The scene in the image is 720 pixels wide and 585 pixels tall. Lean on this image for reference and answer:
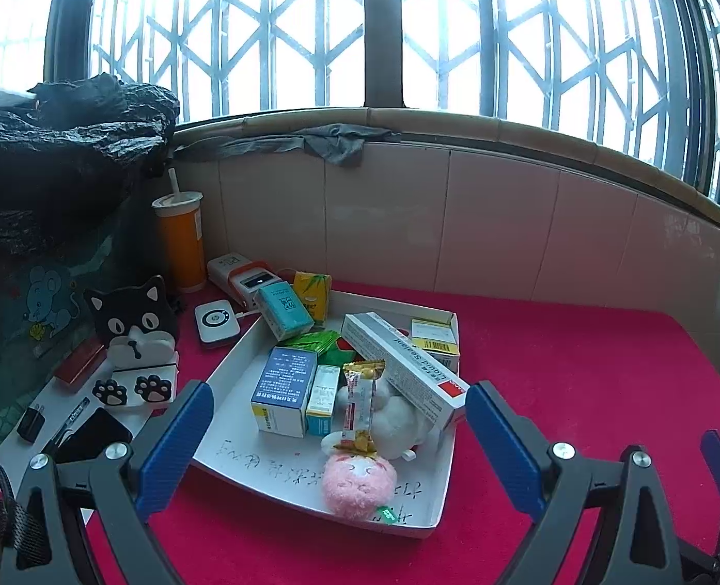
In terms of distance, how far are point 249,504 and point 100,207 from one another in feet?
1.332

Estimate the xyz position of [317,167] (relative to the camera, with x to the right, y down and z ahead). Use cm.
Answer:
(-6.5, -19.8, 47.1)

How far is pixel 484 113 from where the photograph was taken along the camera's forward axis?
52.0 centimetres

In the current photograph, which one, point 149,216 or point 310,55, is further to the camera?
point 310,55

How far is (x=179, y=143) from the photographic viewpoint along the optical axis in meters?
0.471

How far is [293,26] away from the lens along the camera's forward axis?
0.516 meters

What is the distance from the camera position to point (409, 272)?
0.542 meters

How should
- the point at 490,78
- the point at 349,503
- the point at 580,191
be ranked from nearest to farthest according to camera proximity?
the point at 349,503
the point at 580,191
the point at 490,78

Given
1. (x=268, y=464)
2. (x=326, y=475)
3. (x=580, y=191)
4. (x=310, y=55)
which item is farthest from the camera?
(x=310, y=55)

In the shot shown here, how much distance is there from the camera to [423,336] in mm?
366

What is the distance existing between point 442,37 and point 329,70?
0.847 feet

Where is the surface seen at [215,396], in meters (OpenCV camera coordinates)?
(-0.154, 0.113, 0.304)

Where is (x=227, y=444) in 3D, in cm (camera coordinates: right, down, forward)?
(-13.1, 15.4, 27.2)

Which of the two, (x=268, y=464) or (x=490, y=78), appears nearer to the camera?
(x=268, y=464)

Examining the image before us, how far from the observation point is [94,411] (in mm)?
257

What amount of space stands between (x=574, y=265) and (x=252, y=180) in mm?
593

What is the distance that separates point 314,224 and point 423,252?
0.187 metres

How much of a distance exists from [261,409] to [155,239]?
449 mm

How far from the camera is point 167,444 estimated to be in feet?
0.218

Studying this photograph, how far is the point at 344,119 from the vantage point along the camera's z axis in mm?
446

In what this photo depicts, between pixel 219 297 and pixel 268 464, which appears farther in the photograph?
pixel 219 297

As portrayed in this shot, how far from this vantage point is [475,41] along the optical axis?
0.474 m

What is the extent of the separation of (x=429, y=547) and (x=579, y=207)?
53.1 cm
